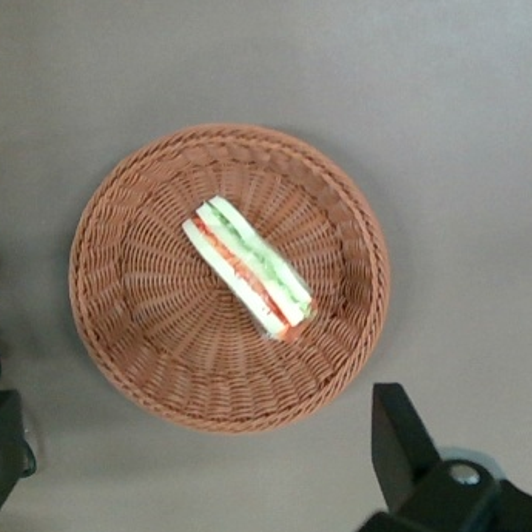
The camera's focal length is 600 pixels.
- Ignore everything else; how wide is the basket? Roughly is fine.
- 0.30 metres.
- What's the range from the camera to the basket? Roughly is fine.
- 0.60 metres.
